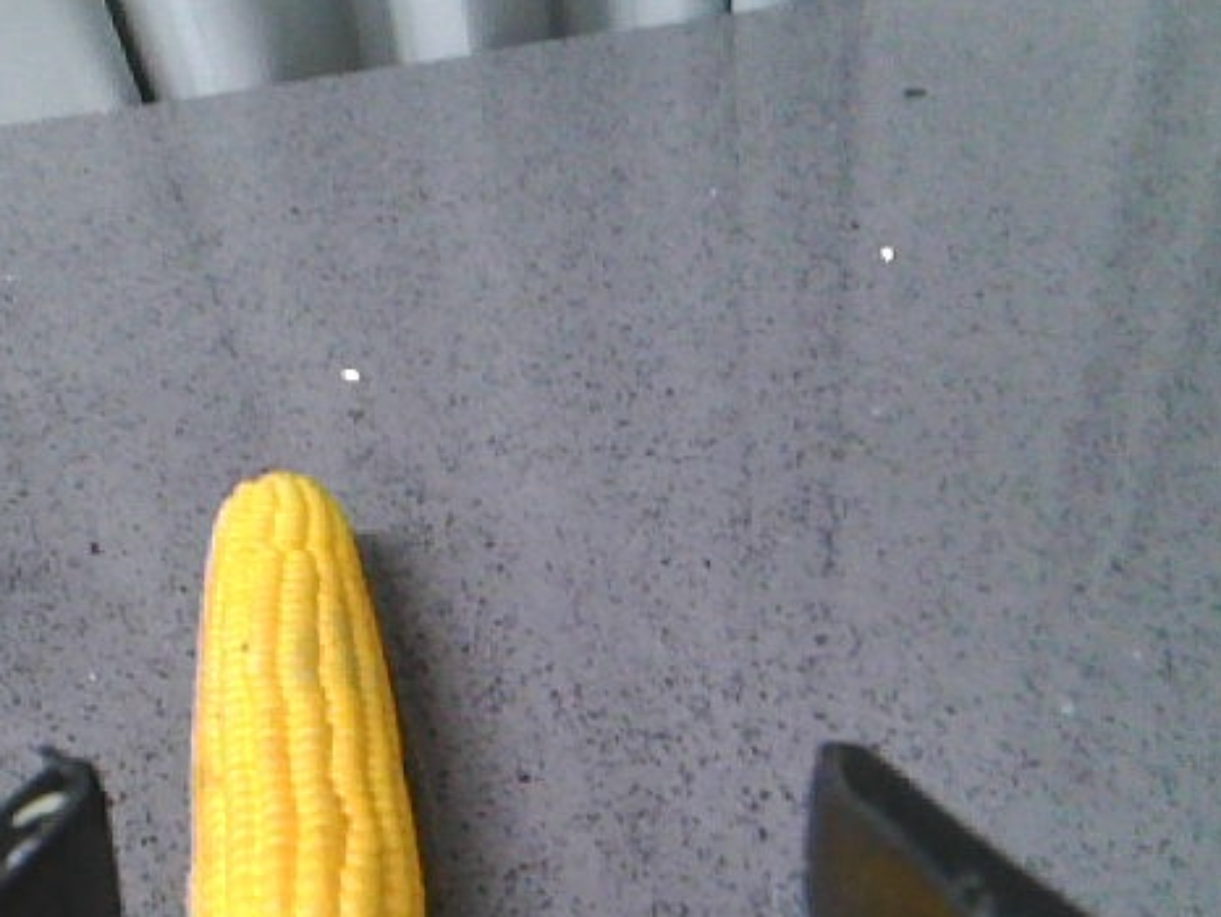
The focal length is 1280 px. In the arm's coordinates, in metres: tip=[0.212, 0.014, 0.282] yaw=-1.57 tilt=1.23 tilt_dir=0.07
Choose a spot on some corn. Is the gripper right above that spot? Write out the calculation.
Corn: pixel (302, 873)
Spot straight below the gripper: below the picture
Gap right in the picture ≈ -0.052 m
Gap up in the picture ≈ 0.078 m
Picture right, in the arm's axes = (cos(yaw), sin(yaw)) = (cos(-1.57), sin(-1.57)) = (0.001, -1.000)
Picture up, in the arm's axes = (-sin(yaw), cos(yaw)) = (1.000, 0.001)
Move = gap right × picture right + gap up × picture up = -0.052 × (0.001, -1.000) + 0.078 × (1.000, 0.001) = (0.078, 0.052) m
New position = tip + move = (0.212, 0.014) + (0.078, 0.052) = (0.290, 0.066) m
Distance to move = √(0.078² + 0.052²) = 0.094 m
Lined up (within 0.02 m)? 0.094 ≥ 0.02, so no
